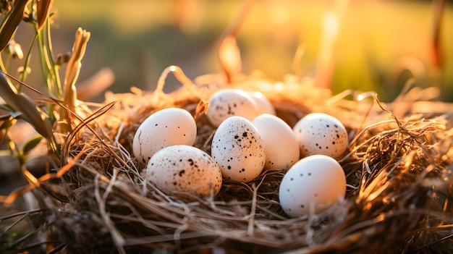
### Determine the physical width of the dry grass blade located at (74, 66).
About 0.7 cm.

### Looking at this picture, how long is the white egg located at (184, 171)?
I'd say 3.4 cm.

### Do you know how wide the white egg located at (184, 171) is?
Around 2.3 cm across.

